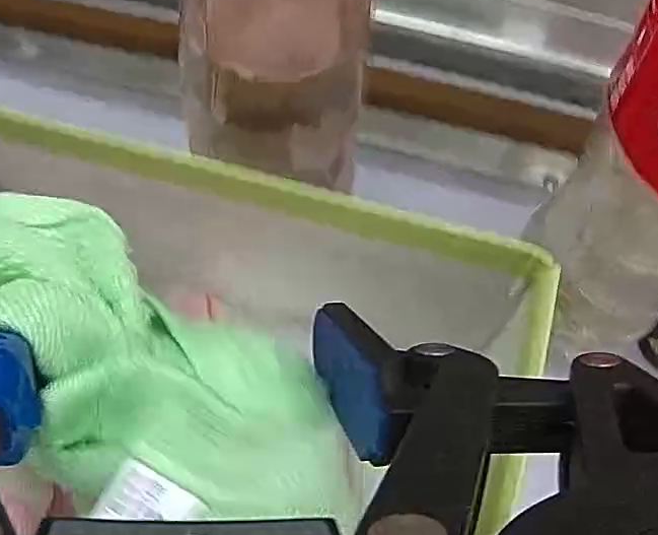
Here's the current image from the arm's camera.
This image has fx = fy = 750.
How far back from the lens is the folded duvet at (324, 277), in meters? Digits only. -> Not visible
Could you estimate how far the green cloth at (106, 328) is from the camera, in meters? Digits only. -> 0.118
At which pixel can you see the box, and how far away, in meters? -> (221, 210), 0.217 m
